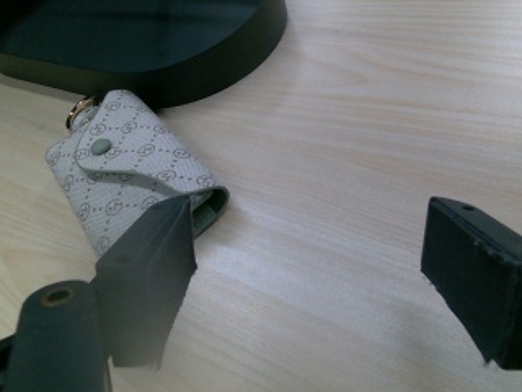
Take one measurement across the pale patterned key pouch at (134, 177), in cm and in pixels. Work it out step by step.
Real span ≈ 6.0 cm
Edges: (84, 227), (175, 138)
Span in pixels = √((175 − 84)² + (227 − 138)²) = 127 px
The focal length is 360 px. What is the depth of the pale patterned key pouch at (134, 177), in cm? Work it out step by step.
Distance = focal length × real span ÷ span in pixels = 360 × 6.0 ÷ 127 = 17.0 cm
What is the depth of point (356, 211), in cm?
16.2
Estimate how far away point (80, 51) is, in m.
0.289
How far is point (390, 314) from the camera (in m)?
0.136
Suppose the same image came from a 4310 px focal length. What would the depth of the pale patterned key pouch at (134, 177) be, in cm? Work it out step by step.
Distance = focal length × real span ÷ span in pixels = 4310 × 6.0 ÷ 127 = 203.6 cm
